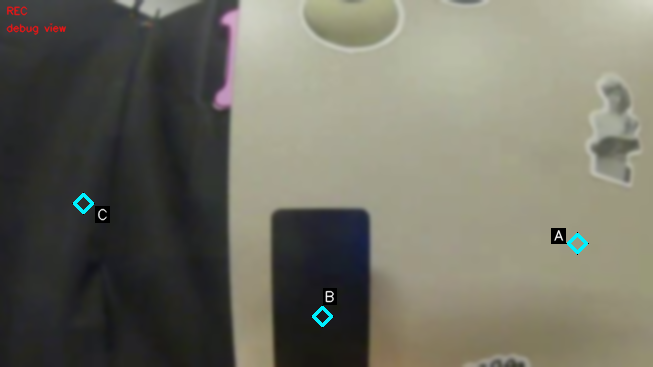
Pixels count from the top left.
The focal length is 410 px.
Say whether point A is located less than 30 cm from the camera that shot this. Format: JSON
{"estimate": true}
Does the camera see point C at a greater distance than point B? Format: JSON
{"estimate": true}
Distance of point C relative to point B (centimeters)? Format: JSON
{"estimate_cm": 93.9}
